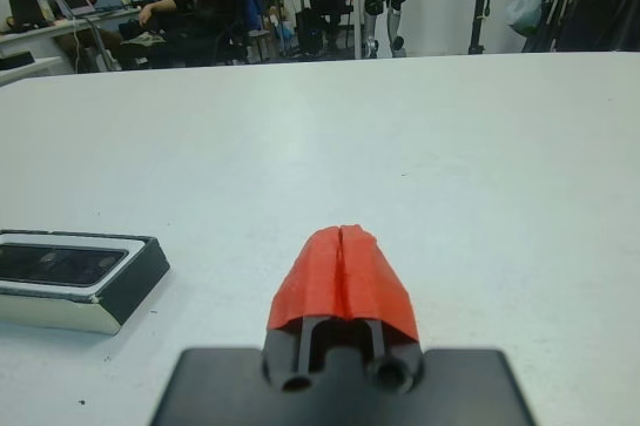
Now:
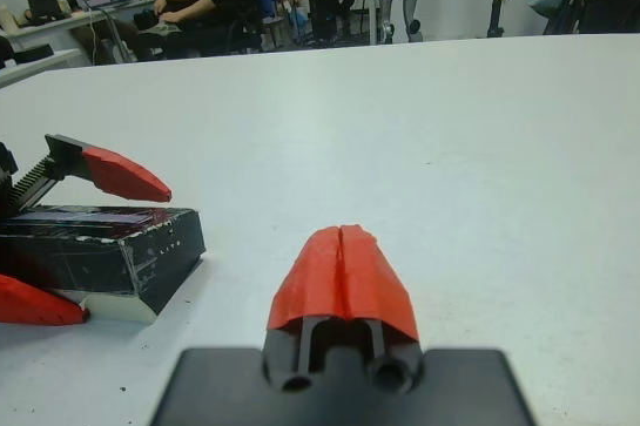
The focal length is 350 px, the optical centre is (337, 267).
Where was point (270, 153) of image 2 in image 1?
[251, 159]
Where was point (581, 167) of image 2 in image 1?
[560, 175]
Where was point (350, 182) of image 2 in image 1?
[331, 189]
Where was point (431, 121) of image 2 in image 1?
[413, 130]
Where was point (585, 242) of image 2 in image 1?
[565, 248]
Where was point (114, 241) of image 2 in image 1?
moved
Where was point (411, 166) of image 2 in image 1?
[393, 173]
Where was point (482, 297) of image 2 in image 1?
[463, 303]
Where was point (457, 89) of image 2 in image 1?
[438, 100]
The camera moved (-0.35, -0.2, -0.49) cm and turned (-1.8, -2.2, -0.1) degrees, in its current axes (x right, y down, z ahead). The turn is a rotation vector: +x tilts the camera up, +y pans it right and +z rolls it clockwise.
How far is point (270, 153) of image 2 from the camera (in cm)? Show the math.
In image 1: (251, 159)
Lens distortion: small
With the camera's turn undone = (251, 159) rotated by (1.8, 2.2, 0.1) degrees = (265, 148)
Shift in x = 265 - 270 = -5 px, too small to triangulate
Depth ≈ 29.0 cm
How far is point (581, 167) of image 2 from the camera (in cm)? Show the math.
In image 1: (560, 175)
Lens distortion: small
With the camera's turn undone = (560, 175) rotated by (1.8, 2.2, 0.1) degrees = (582, 161)
Shift in y = 161 - 167 = -6 px, too small to triangulate
Depth ≈ 22.0 cm
